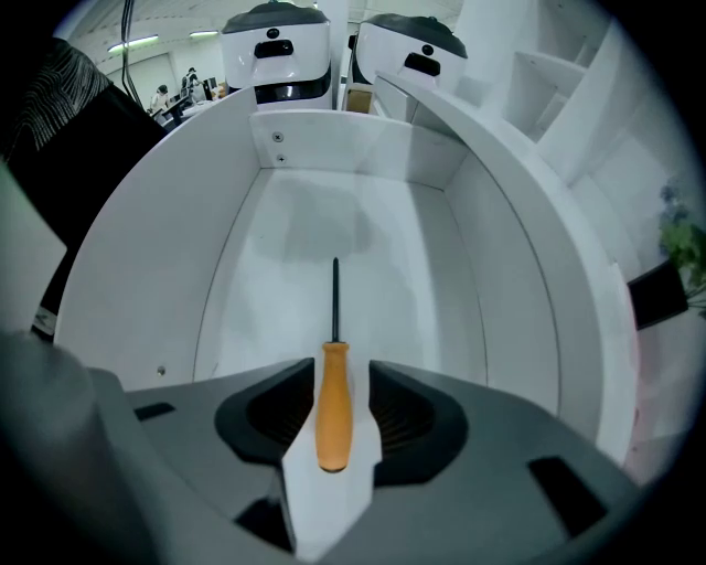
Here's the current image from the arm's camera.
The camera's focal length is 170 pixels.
Prompt: How far away from the viewer does the open white drawer @ column 441, row 265 sit in millimetres? No need to be exact. Answer in a sentence.
Response: Relative to the camera, the open white drawer @ column 441, row 265 sits at a depth of 171 millimetres.

